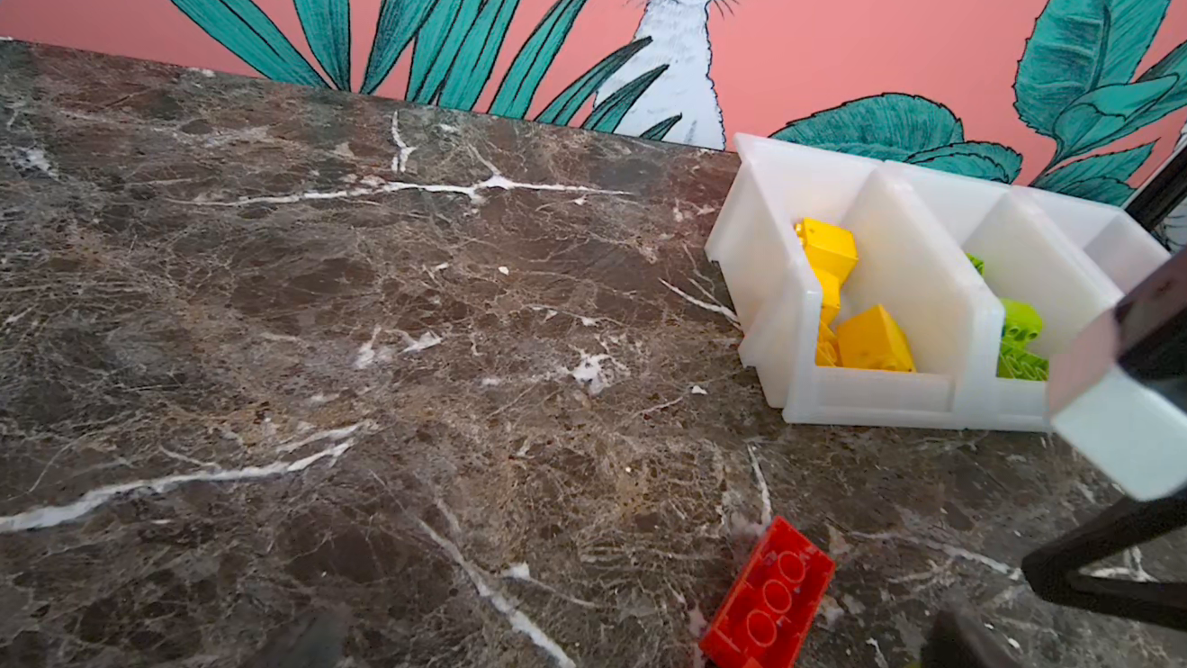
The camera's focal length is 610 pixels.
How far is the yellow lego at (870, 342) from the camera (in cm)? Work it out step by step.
Actual size ≈ 3.8 cm
Edge pixels: (838, 348), (904, 337)
Apparent size = sqrt((904 - 838)^2 + (348 - 337)^2) = 67 px
Depth = focal length * actual size / apparent size = 610 * 3.8 / 67 = 34.6 cm
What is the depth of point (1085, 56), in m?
0.62
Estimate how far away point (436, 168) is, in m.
0.42
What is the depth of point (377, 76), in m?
0.48
